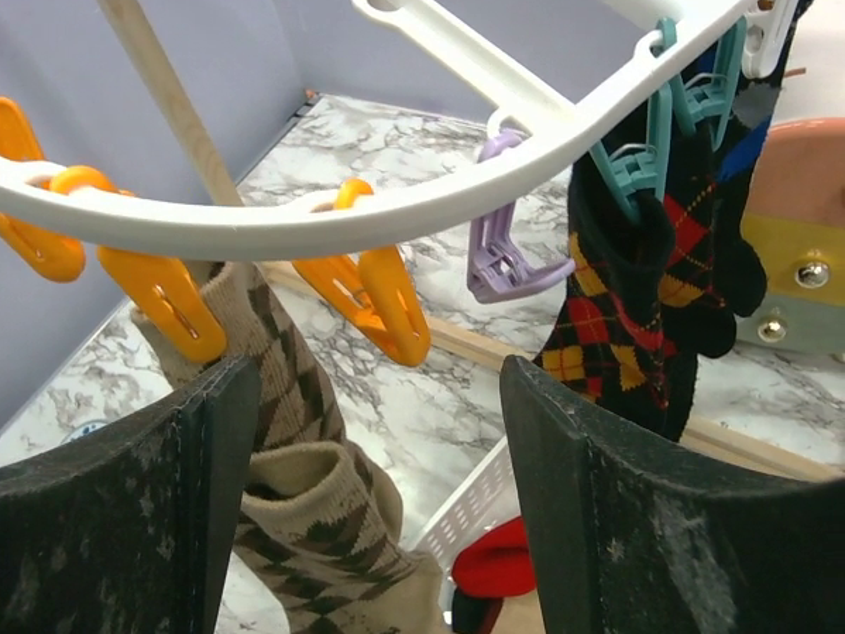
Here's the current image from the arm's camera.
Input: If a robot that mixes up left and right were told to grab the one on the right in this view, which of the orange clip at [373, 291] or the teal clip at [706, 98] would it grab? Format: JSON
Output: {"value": "the orange clip"}
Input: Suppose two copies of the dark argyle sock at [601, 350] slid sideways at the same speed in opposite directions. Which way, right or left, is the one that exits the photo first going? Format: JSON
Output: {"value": "right"}
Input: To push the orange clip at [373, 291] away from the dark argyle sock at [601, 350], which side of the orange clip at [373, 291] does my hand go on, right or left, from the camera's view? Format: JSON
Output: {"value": "right"}
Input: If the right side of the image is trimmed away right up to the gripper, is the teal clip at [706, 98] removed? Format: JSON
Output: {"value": "yes"}
